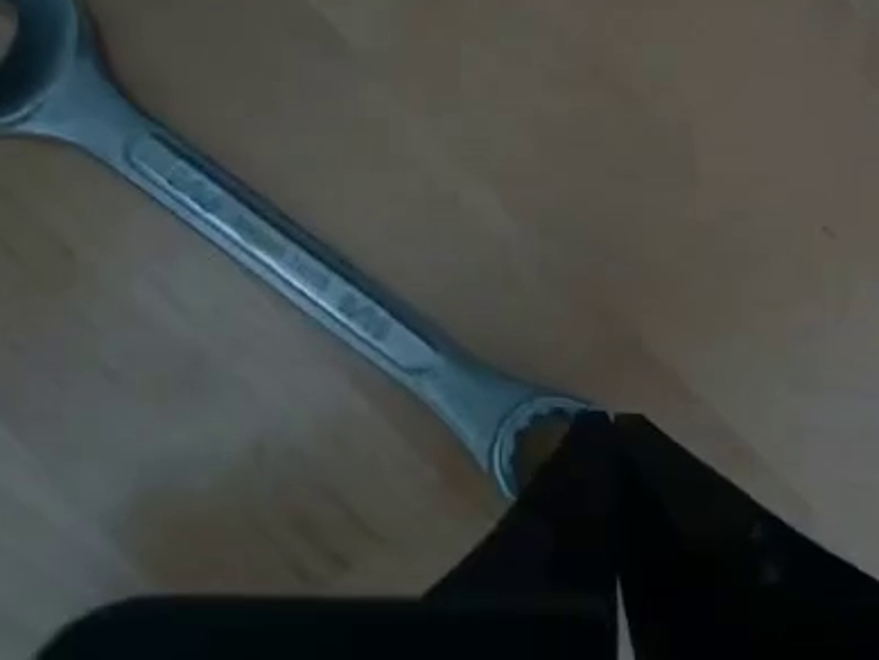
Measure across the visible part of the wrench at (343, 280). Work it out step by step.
True size ≈ 11.1 cm
Edges: (8, 51), (543, 417)
Apparent size = √((543 - 8)² + (417 - 51)²) = 648 px
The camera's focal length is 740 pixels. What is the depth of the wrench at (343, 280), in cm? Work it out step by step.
Distance from the camera = focal length × true size / apparent size = 740 × 11.1 / 648 = 12.7 cm
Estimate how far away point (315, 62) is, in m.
0.14
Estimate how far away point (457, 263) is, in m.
0.13
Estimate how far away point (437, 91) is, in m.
0.14
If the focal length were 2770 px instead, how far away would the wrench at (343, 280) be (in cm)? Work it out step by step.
Distance from the camera = focal length × true size / apparent size = 2770 × 11.1 / 648 = 47.4 cm
